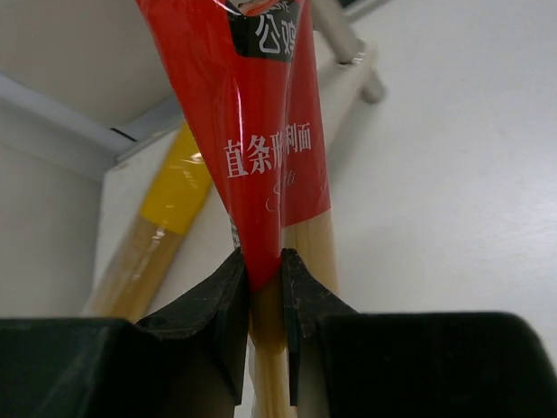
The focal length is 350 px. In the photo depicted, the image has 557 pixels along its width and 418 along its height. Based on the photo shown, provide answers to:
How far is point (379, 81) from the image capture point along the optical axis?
14.61 inches

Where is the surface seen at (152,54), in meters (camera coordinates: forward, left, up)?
(0.558, 0.199, 0.244)

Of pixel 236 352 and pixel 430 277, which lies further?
pixel 430 277

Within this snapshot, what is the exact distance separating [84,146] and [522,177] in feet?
2.608

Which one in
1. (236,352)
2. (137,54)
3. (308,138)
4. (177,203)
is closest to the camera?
(236,352)

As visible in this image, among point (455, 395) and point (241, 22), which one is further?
point (241, 22)

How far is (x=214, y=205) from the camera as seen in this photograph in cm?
36.9

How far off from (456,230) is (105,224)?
554mm

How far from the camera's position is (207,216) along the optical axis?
36.9cm

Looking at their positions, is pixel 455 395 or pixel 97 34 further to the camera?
pixel 97 34

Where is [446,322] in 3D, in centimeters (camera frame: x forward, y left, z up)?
(3.3, -1.6, -1.1)

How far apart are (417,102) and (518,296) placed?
19.8cm

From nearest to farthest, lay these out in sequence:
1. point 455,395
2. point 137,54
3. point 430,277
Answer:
point 455,395 < point 430,277 < point 137,54

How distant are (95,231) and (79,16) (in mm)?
392

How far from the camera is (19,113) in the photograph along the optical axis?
0.670 m

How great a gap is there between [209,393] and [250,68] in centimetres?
9.4

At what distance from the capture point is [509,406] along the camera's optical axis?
28mm

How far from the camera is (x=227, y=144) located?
0.119 m

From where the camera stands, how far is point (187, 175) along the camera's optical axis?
36.1cm

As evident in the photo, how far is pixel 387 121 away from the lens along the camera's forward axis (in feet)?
1.183

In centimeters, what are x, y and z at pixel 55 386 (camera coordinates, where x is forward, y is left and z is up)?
(3.0, 1.9, -1.5)

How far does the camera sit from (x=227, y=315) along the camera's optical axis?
7.8 centimetres

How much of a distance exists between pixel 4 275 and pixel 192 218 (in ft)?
1.268
